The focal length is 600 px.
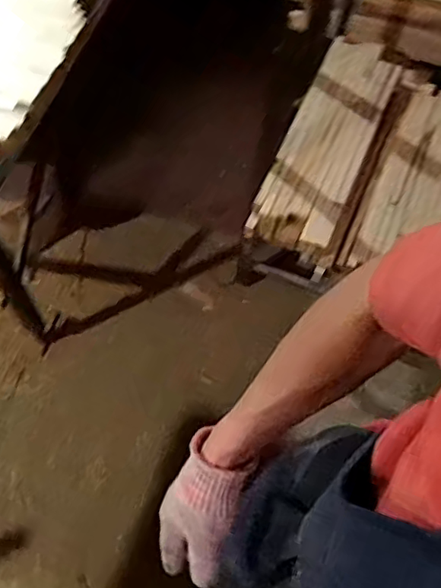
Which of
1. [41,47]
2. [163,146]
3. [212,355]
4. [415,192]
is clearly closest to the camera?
[41,47]

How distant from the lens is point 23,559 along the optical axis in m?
1.315

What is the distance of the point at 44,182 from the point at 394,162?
71.8 cm

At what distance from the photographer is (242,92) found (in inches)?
64.24

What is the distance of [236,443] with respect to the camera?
0.572 metres

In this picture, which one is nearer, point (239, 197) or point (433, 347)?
point (433, 347)

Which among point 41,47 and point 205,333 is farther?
point 205,333

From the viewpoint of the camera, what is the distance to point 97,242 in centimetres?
161.5

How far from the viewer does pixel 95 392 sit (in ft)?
4.773

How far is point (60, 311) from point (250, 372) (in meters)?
0.526

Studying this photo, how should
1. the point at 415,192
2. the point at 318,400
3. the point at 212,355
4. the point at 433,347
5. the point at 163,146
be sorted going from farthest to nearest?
1. the point at 163,146
2. the point at 212,355
3. the point at 415,192
4. the point at 318,400
5. the point at 433,347

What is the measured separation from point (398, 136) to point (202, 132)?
626 mm

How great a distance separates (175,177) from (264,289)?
529 mm

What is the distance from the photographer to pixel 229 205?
1893 mm

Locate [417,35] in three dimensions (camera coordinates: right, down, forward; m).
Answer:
(0.417, -0.558, 1.361)

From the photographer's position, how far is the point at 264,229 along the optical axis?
47.47 inches

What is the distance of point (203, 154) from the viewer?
1.776m

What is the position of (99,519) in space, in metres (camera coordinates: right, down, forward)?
(-0.281, 0.521, 1.386)

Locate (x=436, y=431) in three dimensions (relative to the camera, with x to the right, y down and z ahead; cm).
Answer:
(11.1, 7.2, 33.5)

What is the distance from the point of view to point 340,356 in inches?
20.28

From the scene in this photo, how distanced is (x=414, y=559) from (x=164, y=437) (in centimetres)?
119.2

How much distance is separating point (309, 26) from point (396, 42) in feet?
0.662
